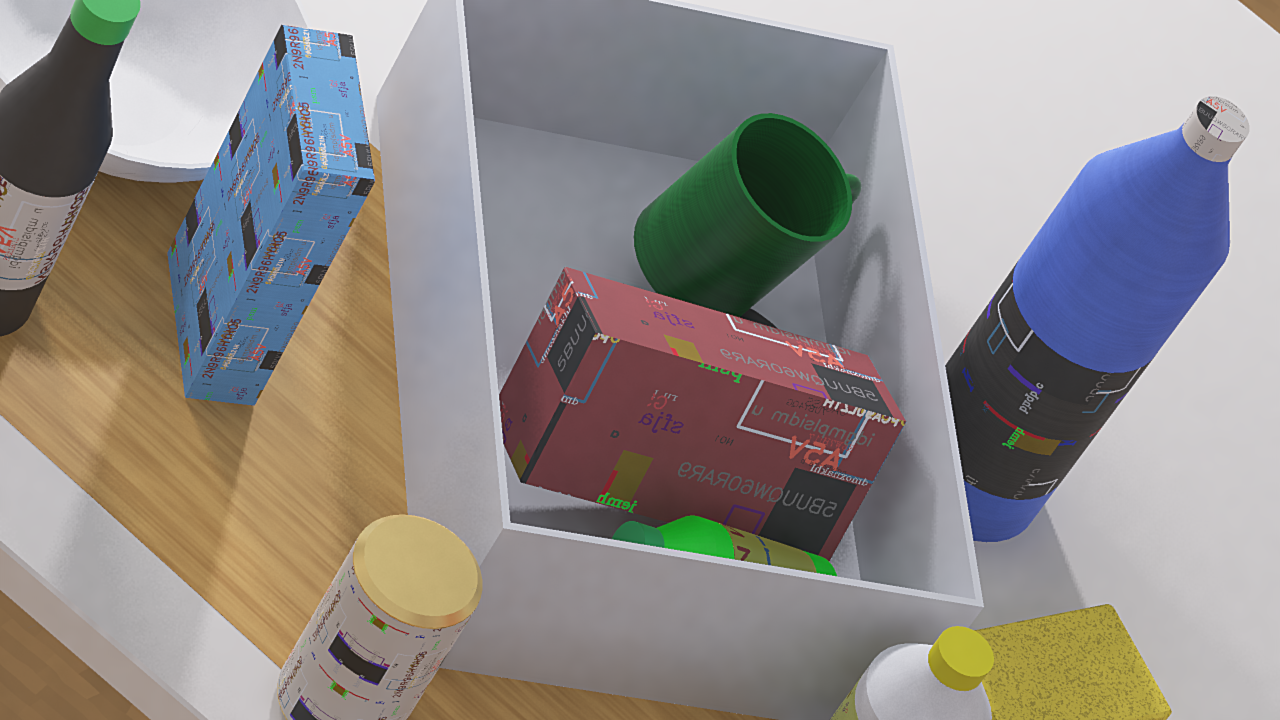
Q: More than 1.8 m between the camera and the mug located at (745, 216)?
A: yes
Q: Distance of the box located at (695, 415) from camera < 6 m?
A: yes
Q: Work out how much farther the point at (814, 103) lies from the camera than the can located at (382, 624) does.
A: 0.40 m
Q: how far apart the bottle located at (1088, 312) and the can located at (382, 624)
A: 0.43 m
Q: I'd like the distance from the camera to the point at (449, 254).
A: 2.59 m
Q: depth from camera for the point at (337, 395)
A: 2.61 m
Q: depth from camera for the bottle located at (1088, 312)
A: 2.59 m
